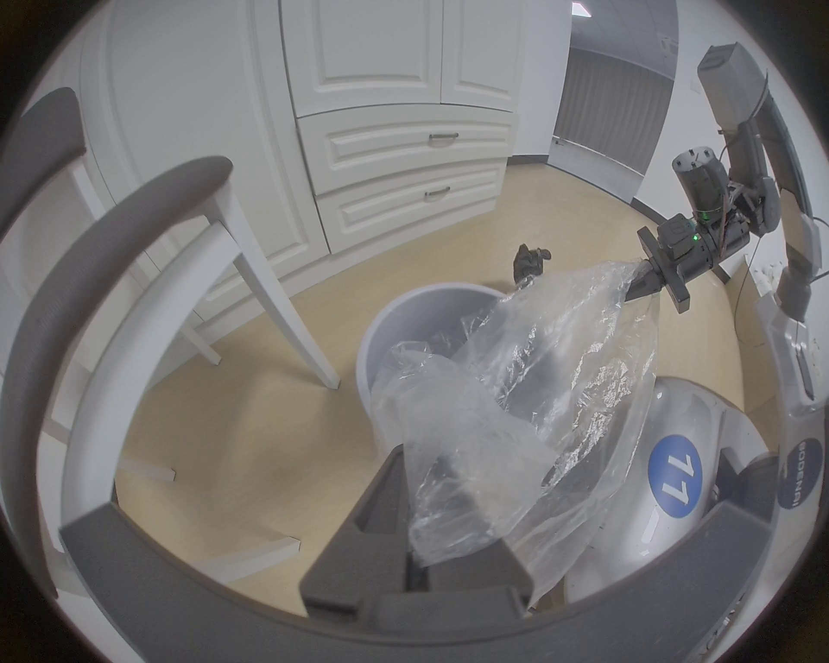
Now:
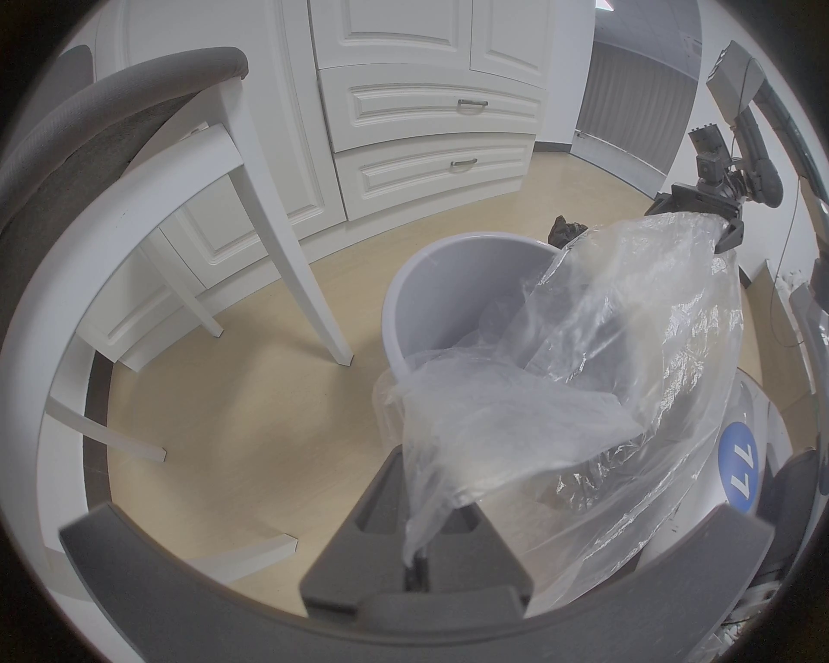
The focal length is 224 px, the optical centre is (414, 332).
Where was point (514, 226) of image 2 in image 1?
[487, 249]
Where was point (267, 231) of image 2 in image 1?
[262, 295]
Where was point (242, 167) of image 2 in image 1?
[241, 254]
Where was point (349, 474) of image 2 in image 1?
[341, 482]
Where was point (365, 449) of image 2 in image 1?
[353, 460]
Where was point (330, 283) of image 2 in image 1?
[317, 313]
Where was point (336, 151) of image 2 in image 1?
[317, 194]
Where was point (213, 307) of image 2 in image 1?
[210, 337]
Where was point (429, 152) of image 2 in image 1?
[403, 185]
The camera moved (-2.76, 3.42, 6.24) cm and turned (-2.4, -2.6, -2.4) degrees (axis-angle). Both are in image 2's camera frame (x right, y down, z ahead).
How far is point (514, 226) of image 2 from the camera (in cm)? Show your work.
In image 1: (487, 249)
Lens distortion: too large to triangulate
Depth ≈ 66.3 cm
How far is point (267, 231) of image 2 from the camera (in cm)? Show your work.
In image 1: (262, 295)
Lens distortion: too large to triangulate
Depth ≈ 17.3 cm
